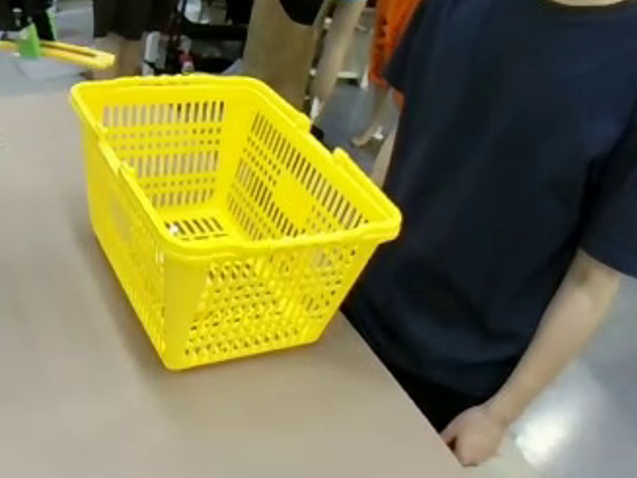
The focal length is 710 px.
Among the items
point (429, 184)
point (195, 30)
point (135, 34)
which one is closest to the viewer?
point (429, 184)

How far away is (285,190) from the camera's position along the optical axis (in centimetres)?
85.7

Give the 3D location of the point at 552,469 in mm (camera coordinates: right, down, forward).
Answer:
(749, 689, 2062)

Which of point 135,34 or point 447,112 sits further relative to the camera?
point 135,34

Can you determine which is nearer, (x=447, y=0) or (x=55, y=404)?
(x=55, y=404)

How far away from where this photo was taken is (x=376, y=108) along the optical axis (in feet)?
11.50

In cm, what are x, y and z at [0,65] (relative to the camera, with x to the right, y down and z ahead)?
(-153.4, -90.4, 321.3)

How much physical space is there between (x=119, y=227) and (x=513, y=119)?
468 mm

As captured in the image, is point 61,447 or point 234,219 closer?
point 61,447

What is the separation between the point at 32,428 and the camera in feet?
1.99

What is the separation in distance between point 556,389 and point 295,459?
1.95m

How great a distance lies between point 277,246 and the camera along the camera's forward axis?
0.62 meters

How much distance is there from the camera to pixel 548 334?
896 millimetres

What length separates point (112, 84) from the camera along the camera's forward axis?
0.81 metres

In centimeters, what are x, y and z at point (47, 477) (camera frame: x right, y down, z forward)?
(-23.7, 20.8, 56.9)

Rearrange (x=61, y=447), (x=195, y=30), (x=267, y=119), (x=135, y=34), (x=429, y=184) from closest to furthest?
(x=61, y=447) → (x=267, y=119) → (x=429, y=184) → (x=135, y=34) → (x=195, y=30)

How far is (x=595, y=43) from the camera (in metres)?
0.76

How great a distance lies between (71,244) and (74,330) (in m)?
0.15

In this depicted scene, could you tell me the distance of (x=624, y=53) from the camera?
0.75 m

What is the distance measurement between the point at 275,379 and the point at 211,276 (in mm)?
174

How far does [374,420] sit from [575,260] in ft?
1.13

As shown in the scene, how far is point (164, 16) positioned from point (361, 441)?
6.949 ft

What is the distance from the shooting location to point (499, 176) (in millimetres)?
853
